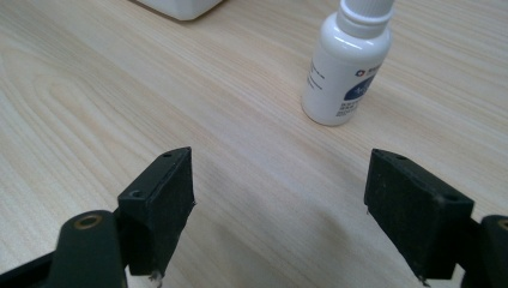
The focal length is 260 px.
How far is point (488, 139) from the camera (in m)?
0.15
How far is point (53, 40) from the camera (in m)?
0.18
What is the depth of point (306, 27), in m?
0.19
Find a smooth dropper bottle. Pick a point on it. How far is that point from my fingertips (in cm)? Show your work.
Where the fingertips would meet: at (274, 159), depth ≈ 11.2 cm
Smooth dropper bottle: at (355, 37), depth ≈ 10.3 cm
Ahead = object depth − fingertip depth = 10.3 − 11.2 = -0.9 cm
Right of the fingertips ≈ 3.2 cm
Down from the fingertips ≈ -4.9 cm
Total distance = √(ahead² + right² + down²) = √((-0.9)² + 3.2² + (-4.9)²) = 5.9 cm
